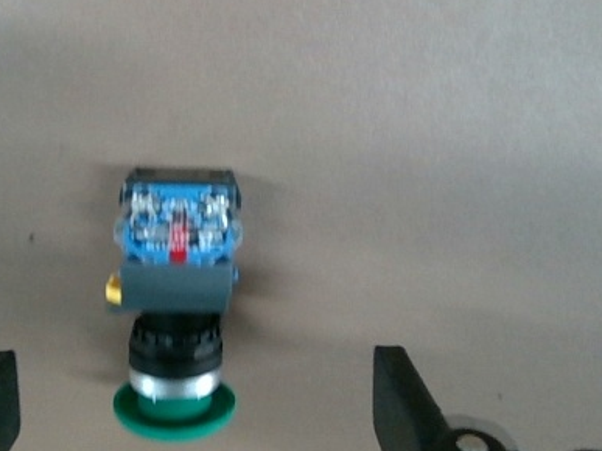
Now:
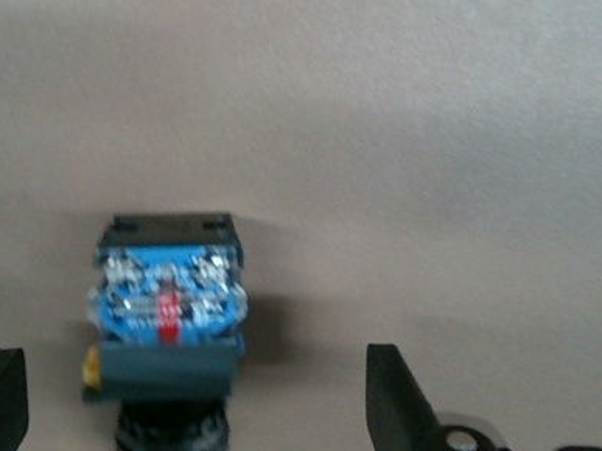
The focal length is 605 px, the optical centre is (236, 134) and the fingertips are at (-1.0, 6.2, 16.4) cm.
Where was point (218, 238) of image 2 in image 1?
[222, 181]
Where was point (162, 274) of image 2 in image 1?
[176, 206]
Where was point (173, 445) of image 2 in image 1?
[177, 349]
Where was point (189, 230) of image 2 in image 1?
[198, 176]
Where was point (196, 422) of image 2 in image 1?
[197, 333]
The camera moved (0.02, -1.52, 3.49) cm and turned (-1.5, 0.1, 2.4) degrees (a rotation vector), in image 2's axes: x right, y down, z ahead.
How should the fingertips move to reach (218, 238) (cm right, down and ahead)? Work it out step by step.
Same point in image 1: (222, 181)
Lens distortion: small
Corrected for the turn = (222, 181) rotated by (1.5, -0.1, -2.4) degrees = (223, 166)
Parallax in y = 166 − 238 = -72 px
Pixels from centre = 166 − 134 = 32 px
Depth = (focal length × move down − pixels from centre × move ahead) ÷ parallax = (605 × (-1.52) − 32 × 3.49) ÷ (-72) = (-919.6 − 111.68) ÷ (-72) = -1031.28 ÷ (-72) = 14.3 cm
Right of the camera = (x − centre x) × depth ÷ focal length = (218 − 236) × 14.3 ÷ 605 = -0.4 cm
Down from the camera = (y − centre y) × depth ÷ focal length = (238 − 134) × 14.3 ÷ 605 = 2.5 cm
From the fingertips = (right, down, depth) − fingertips = (-0.4, 2.5, 14.3) − (-1.0, 6.2, 16.4) = (0.6, -3.7, -2.1) cm
Is that point where the fingertips would close? no
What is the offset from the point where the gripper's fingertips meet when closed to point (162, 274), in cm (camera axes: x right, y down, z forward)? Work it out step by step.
Same point in image 1: (176, 206)
Lens distortion: small
Corrected for the turn = (176, 206) rotated by (1.5, -0.1, -2.4) degrees = (178, 192)
Parallax in y = 192 − 274 = -82 px
Pixels from centre = 192 − 134 = 58 px
Depth = (focal length × move down − pixels from centre × move ahead) ÷ parallax = (605 × (-1.52) − 58 × 3.49) ÷ (-82) = (-919.6 − 202.42) ÷ (-82) = -1122.02 ÷ (-82) = 13.7 cm
Right of the camera = (x − centre x) × depth ÷ focal length = (162 − 236) × 13.7 ÷ 605 = -1.7 cm
Down from the camera = (y − centre y) × depth ÷ focal length = (274 − 134) × 13.7 ÷ 605 = 3.2 cm
From the fingertips = (right, down, depth) − fingertips = (-1.7, 3.2, 13.7) − (-1.0, 6.2, 16.4) = (-0.7, -3.0, -2.7) cm
Is that point where the fingertips would close? no
